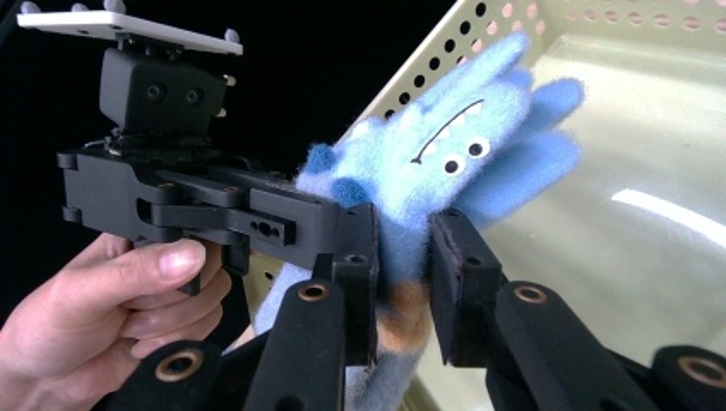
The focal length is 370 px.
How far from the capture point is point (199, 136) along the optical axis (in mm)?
195

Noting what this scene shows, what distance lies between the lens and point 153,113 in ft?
0.56

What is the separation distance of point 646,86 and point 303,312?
0.25m

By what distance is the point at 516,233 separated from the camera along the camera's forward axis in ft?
0.75

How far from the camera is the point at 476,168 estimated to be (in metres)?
0.09

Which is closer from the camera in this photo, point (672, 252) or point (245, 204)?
point (245, 204)

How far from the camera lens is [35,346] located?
16.0 cm

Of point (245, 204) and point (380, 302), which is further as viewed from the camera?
point (245, 204)

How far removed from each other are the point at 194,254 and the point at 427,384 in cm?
15.7

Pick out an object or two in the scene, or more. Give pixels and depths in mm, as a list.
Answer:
- basket (632, 154): 203 mm
- glove (446, 154): 86 mm

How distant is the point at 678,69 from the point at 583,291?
138 millimetres

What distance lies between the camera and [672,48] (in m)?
0.21

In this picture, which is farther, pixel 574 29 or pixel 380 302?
pixel 574 29

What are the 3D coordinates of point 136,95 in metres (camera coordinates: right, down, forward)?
(-0.098, -0.048, 0.161)

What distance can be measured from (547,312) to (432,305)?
0.03 metres

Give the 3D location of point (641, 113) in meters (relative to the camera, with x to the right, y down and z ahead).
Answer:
(0.159, -0.052, 0.210)

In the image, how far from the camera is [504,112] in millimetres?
82

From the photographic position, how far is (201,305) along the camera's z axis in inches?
7.51
